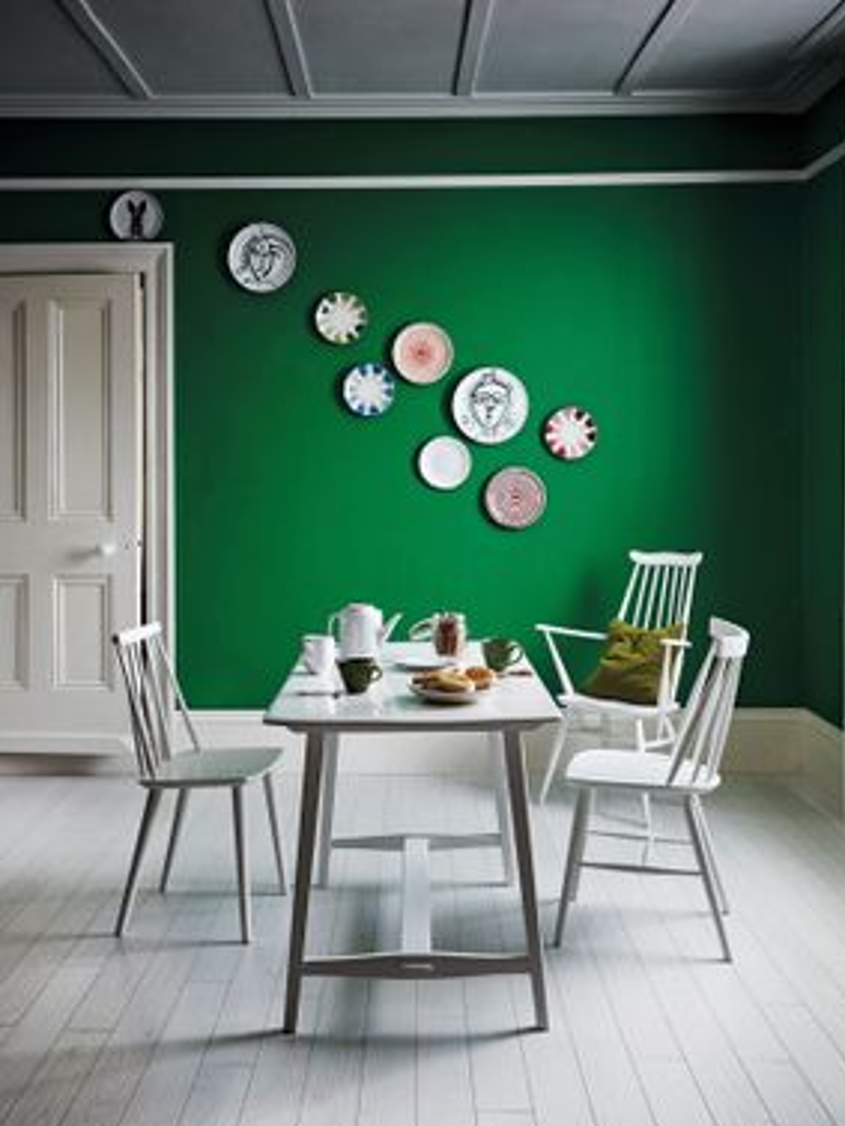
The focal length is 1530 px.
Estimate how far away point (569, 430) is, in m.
6.555
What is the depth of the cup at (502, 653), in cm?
410.2
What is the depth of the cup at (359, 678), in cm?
371.3
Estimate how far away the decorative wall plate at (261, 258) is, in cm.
646.5
